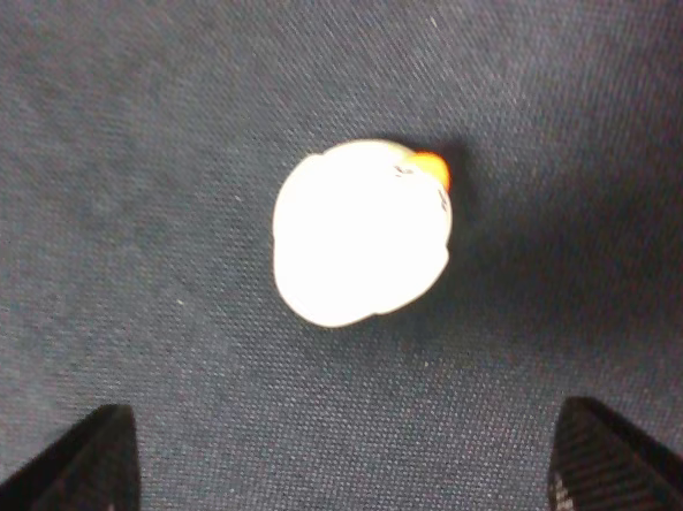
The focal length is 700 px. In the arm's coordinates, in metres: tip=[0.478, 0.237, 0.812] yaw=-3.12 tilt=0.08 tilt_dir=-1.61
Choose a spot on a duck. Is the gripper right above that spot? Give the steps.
Duck: at (361, 230)
Spot straight below the gripper: (331, 324)
Error right in the image ≈ 0.006 m
Error up in the image ≈ 0.028 m
Image right, in the arm's axes = (cos(yaw), sin(yaw)) = (cos(-3.12), sin(-3.12)) = (-1.000, -0.022)
Image up, in the arm's axes = (-sin(yaw), cos(yaw)) = (0.022, -1.000)
Move = error right × image right + error up × image up = 0.006 × (-1.000, -0.022) + 0.028 × (0.022, -1.000) = (-0.005, -0.028) m
New position = tip + move = (0.478, 0.237) + (-0.005, -0.028) = (0.473, 0.209) m
Distance to move = √((-0.005)² + (-0.028)²) = 0.028 m
Lined up (within 0.02 m)? 0.028 ≥ 0.02, so no
